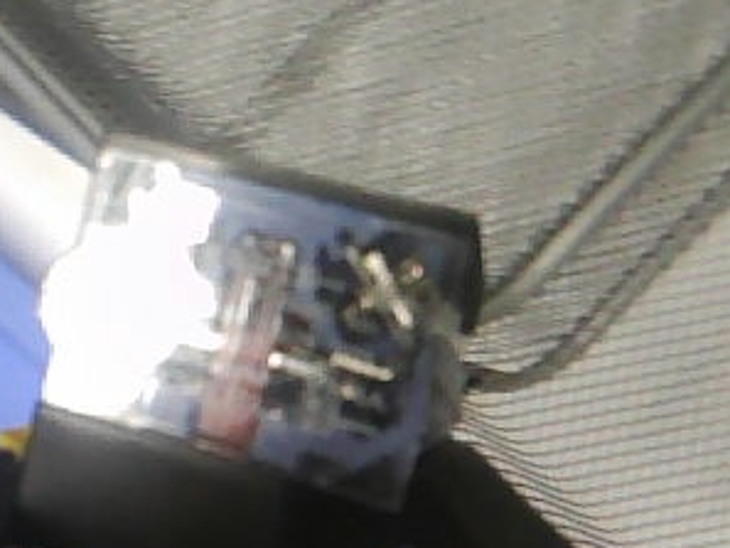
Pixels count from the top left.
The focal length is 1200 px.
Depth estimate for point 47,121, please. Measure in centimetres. ~21.1 centimetres
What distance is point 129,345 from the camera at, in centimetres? ~10.8 centimetres
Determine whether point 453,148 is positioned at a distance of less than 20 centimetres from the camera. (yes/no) no
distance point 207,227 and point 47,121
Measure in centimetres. ~11.1 centimetres
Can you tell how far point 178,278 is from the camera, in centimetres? ~10.9 centimetres
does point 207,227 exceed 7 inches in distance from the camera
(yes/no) no
